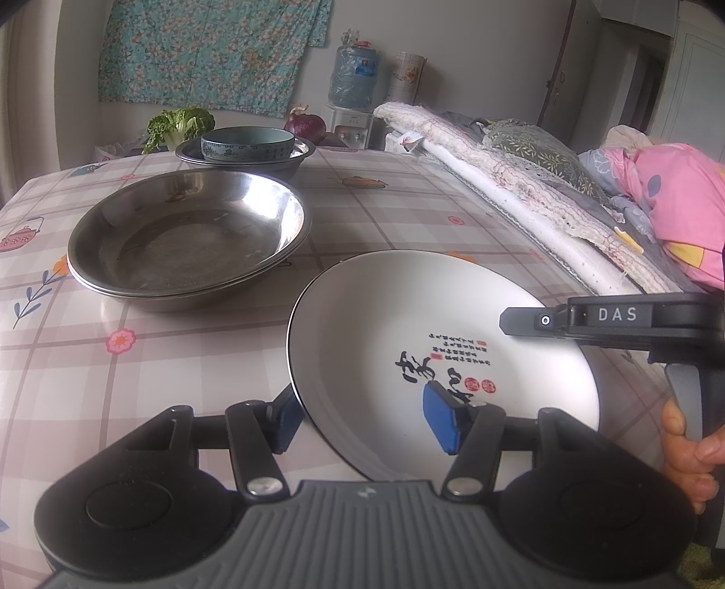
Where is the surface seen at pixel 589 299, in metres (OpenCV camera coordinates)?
(0.111, -0.005, 0.141)

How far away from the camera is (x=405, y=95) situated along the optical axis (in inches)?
70.61

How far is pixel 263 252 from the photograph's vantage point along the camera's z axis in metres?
0.26

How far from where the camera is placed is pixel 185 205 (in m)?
0.27

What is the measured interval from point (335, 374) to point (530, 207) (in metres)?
0.43

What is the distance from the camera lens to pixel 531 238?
1.340 feet

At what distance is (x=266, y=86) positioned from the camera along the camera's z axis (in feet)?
5.38

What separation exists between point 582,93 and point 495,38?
40.70 inches

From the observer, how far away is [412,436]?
0.15m

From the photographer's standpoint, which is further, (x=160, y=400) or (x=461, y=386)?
(x=461, y=386)

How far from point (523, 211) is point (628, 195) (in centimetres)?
46.7

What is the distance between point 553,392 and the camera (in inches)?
6.92

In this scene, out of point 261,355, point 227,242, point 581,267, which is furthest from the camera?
point 581,267

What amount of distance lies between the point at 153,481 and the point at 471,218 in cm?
42.2

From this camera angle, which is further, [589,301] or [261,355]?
[261,355]

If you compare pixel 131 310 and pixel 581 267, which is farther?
pixel 581 267

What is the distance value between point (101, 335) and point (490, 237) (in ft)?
1.28

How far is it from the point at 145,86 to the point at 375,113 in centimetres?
155.4

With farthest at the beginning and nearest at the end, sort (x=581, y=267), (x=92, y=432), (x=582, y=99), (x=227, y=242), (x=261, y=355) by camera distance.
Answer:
(x=582, y=99)
(x=581, y=267)
(x=227, y=242)
(x=261, y=355)
(x=92, y=432)

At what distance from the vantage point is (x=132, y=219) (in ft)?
0.78

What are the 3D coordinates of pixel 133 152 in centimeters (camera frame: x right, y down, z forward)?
(-52.4, -35.3, 57.0)

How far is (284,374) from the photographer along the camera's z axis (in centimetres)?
17.9

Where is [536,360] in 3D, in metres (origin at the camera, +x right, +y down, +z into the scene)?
(0.108, 0.032, 0.193)
